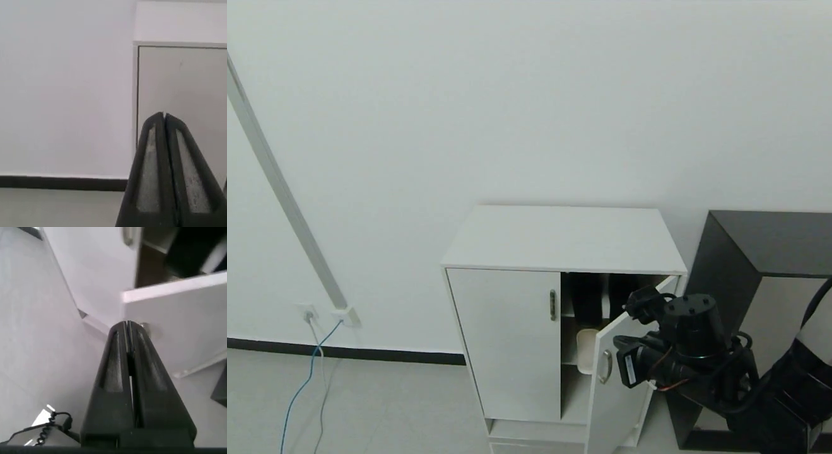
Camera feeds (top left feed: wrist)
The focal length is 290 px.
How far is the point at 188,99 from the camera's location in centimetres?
62.9

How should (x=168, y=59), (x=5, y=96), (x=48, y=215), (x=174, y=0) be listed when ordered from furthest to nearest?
(x=48, y=215) > (x=5, y=96) > (x=174, y=0) > (x=168, y=59)

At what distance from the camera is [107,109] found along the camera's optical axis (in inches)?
40.36

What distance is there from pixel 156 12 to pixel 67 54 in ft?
1.075

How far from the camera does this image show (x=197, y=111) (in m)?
0.646

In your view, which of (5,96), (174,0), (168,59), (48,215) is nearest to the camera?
(168,59)

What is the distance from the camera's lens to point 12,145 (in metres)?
1.163

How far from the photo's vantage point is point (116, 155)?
115.6 cm

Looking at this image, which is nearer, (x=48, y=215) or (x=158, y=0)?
(x=158, y=0)

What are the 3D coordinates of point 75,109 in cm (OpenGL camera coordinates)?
(-12.8, 1.2, -103.7)

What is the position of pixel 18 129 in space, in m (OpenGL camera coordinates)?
(-0.344, -0.060, -1.110)

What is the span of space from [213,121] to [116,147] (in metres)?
0.527

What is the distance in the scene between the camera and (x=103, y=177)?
123.2cm

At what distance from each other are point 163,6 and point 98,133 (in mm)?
516

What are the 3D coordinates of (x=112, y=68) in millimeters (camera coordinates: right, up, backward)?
(1, 138, -929)

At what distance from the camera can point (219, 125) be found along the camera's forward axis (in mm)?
668

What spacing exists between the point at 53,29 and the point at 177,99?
1.458 ft

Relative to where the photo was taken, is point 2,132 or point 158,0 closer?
point 158,0

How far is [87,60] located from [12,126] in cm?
40.0

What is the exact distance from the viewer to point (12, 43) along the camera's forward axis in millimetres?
913

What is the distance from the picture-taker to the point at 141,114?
65.1 cm

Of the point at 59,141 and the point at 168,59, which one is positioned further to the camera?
the point at 59,141

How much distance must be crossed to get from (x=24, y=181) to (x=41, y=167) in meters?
0.120
